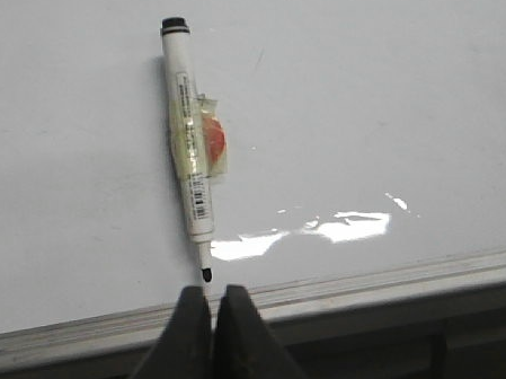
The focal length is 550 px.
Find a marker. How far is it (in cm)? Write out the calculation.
Position in the image: (185, 114)
Edge pixels: (170, 18), (207, 281)
Size in the image = sqrt((207 - 170)^2 + (281 - 18)^2) = 266 px
True size: about 13.6 cm
Depth = focal length * true size / size in the image = 550 * 13.6 / 266 = 28.1 cm
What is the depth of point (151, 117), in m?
0.307
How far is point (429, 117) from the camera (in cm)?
31.9
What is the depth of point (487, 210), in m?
0.318
